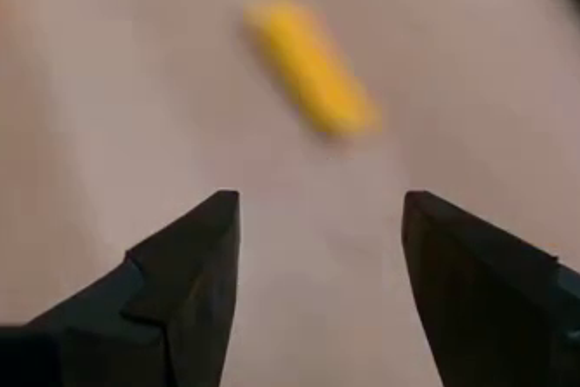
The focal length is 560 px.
find the forward offset of the small yellow wooden block seen at (x=323, y=85) from the fingertips along the approach axis
Measure in inches. Tell me briefly.
Answer:
6.4 inches along the approach axis.
Is the small yellow wooden block seen at (x=323, y=85) within 0.6 inches of the gripper's line of approach? (yes/no)
Answer:
no
